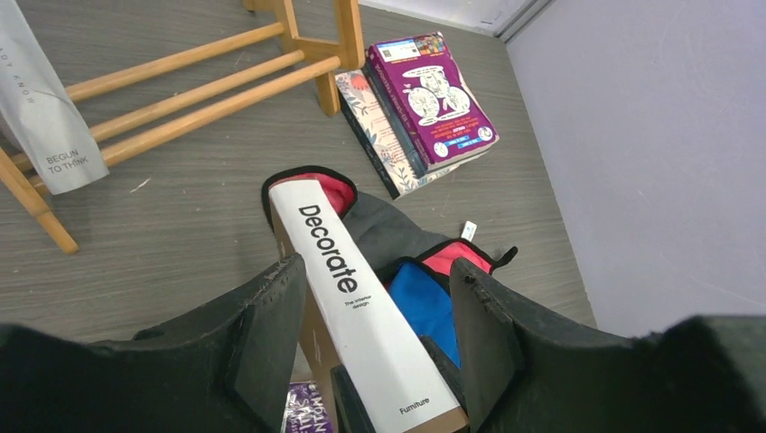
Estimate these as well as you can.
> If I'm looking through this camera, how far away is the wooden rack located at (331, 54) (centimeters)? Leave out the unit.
48.3
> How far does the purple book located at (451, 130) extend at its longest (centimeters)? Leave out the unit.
20.1
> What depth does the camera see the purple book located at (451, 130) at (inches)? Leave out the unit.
22.2
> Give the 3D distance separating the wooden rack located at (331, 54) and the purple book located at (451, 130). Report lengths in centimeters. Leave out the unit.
19.7
